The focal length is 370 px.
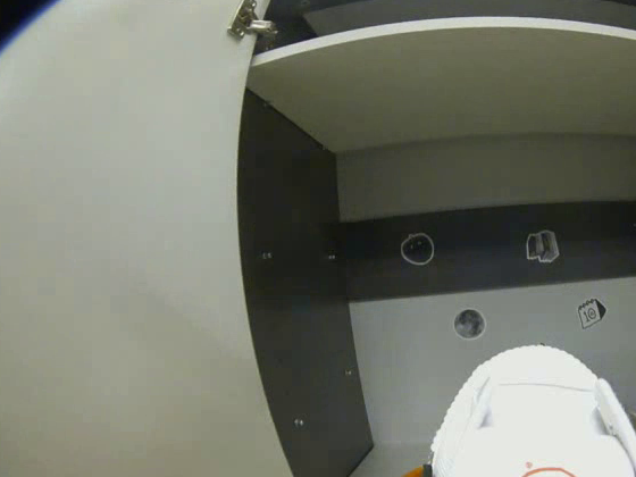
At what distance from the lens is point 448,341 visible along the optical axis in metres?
0.412

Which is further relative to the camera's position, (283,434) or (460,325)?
(460,325)

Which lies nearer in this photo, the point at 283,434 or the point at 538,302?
the point at 283,434

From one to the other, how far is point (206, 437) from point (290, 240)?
0.710 feet

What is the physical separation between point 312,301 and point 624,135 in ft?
1.571

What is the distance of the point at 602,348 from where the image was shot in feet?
1.110

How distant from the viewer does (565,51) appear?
21.8cm

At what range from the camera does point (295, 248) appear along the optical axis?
1.149 ft

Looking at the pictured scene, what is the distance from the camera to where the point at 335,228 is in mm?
458

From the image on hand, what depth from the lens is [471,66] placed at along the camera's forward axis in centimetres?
27.1

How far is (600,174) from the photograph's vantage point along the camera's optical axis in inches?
14.38

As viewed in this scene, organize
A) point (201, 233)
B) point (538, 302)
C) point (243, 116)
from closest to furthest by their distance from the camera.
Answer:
point (201, 233) → point (243, 116) → point (538, 302)

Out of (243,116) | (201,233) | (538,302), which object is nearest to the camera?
(201,233)

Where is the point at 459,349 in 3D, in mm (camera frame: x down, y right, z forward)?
(156, 173, 406)

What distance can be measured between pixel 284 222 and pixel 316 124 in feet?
0.463

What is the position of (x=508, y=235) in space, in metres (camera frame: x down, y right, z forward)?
(-0.010, 0.229, 0.400)

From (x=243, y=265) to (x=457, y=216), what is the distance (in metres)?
0.279

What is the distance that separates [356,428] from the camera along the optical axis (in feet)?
1.284

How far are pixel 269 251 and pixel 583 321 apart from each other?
386 mm

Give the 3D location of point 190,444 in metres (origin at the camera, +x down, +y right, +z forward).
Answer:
(0.104, -0.074, 0.146)

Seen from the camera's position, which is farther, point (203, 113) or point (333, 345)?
point (333, 345)

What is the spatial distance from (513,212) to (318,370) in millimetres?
313

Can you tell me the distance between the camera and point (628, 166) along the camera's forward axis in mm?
351
